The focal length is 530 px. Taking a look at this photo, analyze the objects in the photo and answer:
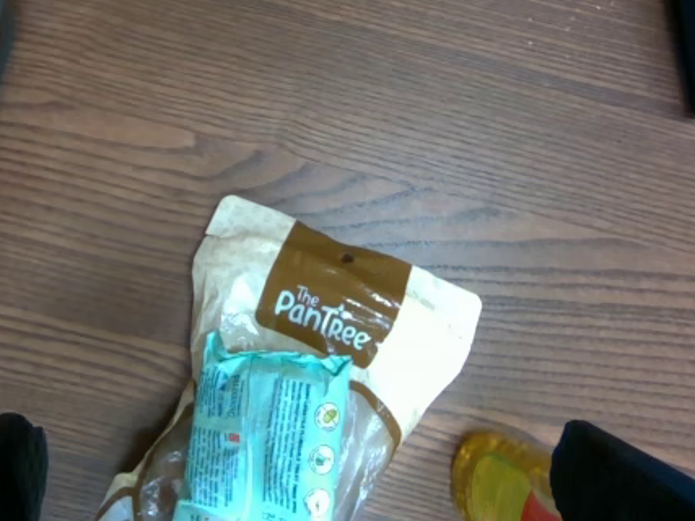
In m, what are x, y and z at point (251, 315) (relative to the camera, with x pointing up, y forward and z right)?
(-0.028, 0.270, -0.050)

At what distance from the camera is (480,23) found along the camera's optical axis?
336 mm

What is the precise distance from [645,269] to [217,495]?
0.929 ft

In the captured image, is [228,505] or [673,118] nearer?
[228,505]

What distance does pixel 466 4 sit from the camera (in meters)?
0.335

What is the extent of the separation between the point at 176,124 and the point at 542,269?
9.24 inches

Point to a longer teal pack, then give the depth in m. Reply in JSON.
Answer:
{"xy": [264, 438], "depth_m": 0.239}

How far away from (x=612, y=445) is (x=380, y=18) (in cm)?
29.8

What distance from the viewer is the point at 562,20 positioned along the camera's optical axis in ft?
1.133

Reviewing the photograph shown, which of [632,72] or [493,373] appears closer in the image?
[493,373]

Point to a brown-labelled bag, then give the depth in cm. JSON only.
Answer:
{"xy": [329, 313], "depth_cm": 26.9}

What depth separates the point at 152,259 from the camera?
29.2 cm

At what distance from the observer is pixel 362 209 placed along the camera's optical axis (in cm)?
31.5

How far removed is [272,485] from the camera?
24.0 cm

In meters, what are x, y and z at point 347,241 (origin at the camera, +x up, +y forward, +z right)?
(0.011, 0.313, -0.001)

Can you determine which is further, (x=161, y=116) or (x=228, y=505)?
(x=161, y=116)

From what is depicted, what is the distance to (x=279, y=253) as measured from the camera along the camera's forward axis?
0.277 m

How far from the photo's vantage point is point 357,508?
0.875ft

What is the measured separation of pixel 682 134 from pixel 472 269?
163 mm
